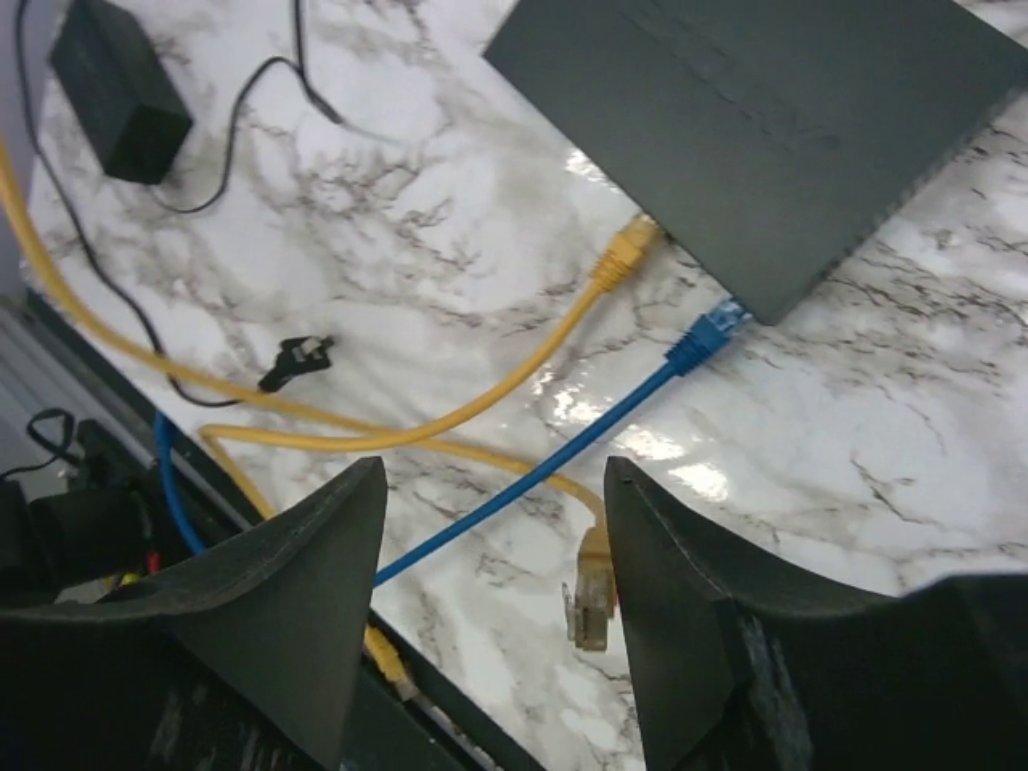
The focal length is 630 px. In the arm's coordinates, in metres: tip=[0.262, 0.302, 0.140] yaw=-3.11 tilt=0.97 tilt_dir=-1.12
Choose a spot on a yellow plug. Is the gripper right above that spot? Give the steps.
Yellow plug: pixel (636, 240)
Spot straight below the gripper: (662, 431)
Error right in the image: about -0.003 m
Error up in the image: about 0.073 m
Image right, in the arm's axes = (cos(yaw), sin(yaw)) = (cos(-3.11), sin(-3.11)) = (-1.000, -0.032)
Image up, in the arm's axes = (-sin(yaw), cos(yaw)) = (0.032, -1.000)
Move = error right * image right + error up * image up = -0.003 * (-1.000, -0.032) + 0.073 * (0.032, -1.000) = (0.005, -0.073) m
Target = tip + move = (0.262, 0.302) + (0.005, -0.073) = (0.267, 0.229) m
Length of the move = sqrt(0.005^2 + (-0.073)^2) = 0.073 m
Lined up (within 0.02 m)? 0.073 >= 0.02, so no
